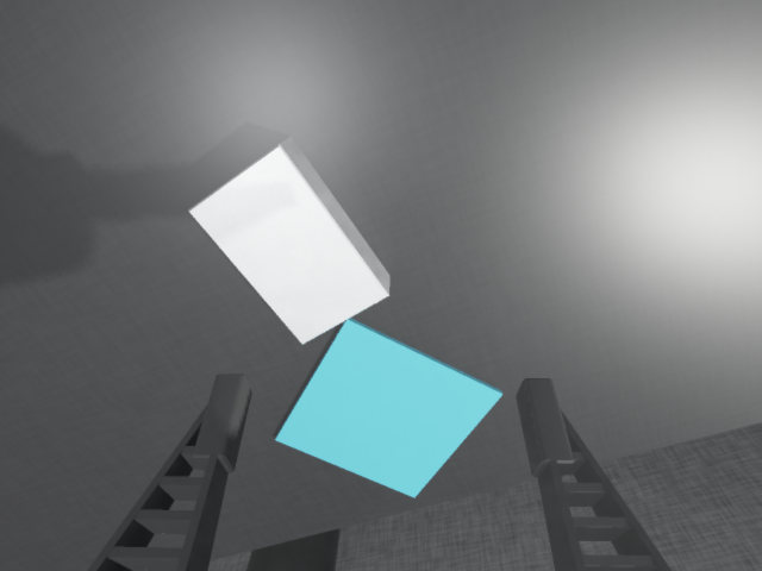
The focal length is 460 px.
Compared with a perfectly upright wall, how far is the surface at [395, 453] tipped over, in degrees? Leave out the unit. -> 90
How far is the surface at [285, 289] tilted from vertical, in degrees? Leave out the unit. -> 90
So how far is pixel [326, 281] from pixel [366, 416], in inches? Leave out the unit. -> 4
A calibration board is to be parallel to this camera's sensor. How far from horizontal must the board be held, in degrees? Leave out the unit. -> 26
